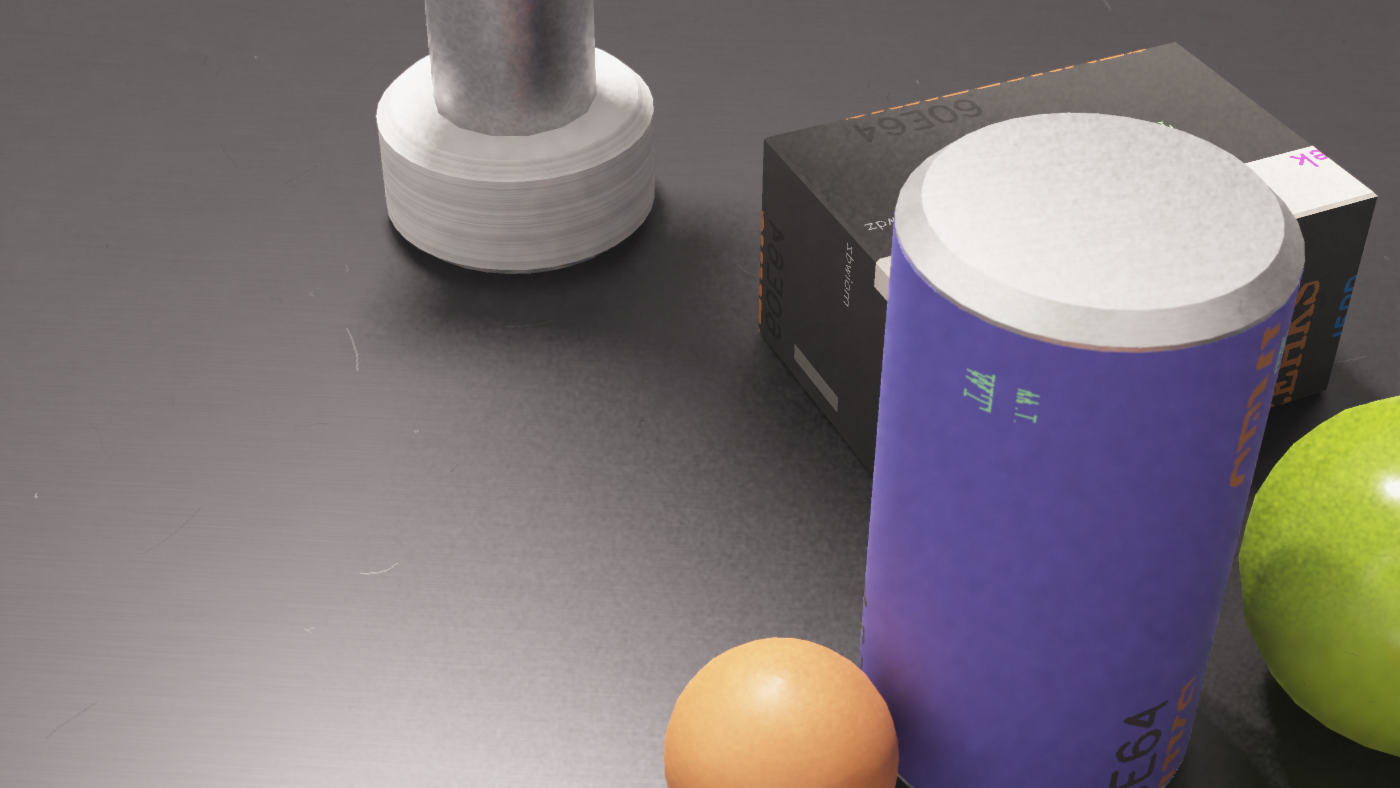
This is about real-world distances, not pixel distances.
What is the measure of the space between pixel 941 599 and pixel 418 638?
0.405 ft

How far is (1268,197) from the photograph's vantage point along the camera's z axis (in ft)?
1.037

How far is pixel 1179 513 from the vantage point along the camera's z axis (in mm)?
316

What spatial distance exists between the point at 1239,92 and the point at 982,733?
7.80 inches

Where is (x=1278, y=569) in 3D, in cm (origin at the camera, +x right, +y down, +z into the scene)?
(10.8, 3.3, 36.2)

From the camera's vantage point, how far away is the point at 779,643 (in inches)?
13.78

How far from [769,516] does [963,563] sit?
0.367 feet

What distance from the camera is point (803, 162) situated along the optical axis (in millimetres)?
445

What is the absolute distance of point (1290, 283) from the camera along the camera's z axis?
0.303 m

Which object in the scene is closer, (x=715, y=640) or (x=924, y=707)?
(x=924, y=707)

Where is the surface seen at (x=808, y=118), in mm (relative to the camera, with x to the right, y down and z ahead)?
(32, -81, 572)

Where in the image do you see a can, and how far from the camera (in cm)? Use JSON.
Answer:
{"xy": [1067, 445], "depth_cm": 30.4}

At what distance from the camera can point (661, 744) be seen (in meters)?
0.384

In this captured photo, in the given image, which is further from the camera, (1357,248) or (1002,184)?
(1357,248)

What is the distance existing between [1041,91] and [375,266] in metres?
0.178

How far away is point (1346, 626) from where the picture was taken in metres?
0.350

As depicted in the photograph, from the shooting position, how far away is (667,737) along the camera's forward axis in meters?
0.351

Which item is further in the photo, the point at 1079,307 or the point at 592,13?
the point at 592,13
